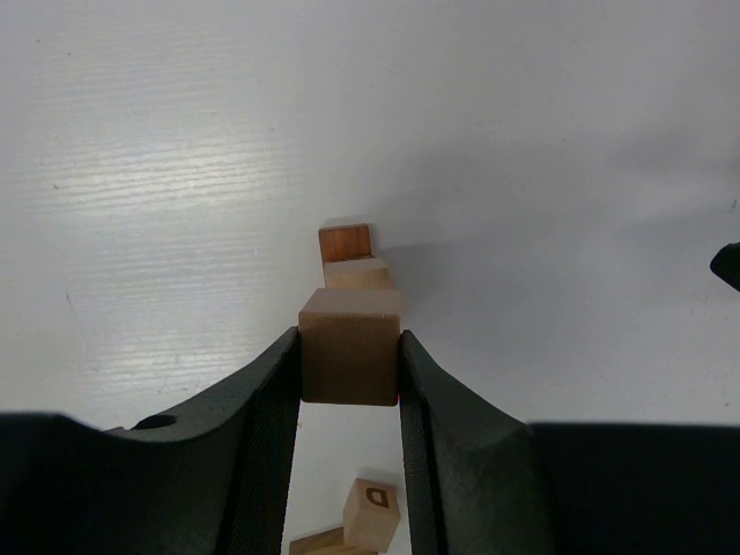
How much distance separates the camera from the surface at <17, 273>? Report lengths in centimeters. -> Roughly 26.7 centimetres
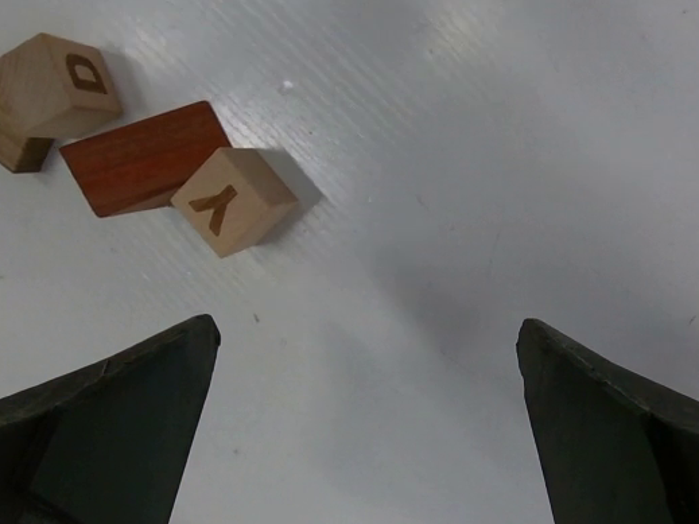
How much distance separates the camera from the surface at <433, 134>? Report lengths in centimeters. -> Roughly 20.3 centimetres
